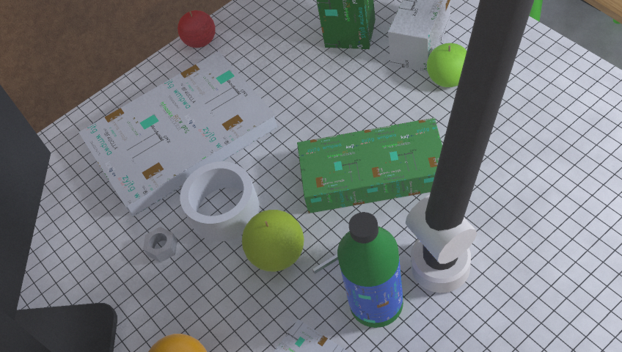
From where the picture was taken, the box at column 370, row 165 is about 97.7 centimetres away.
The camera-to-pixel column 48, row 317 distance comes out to 95.5 centimetres.
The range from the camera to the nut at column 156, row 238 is 99.9 centimetres.
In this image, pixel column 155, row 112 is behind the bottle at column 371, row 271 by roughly 32.4 centimetres.
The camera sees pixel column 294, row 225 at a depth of 92.1 centimetres.
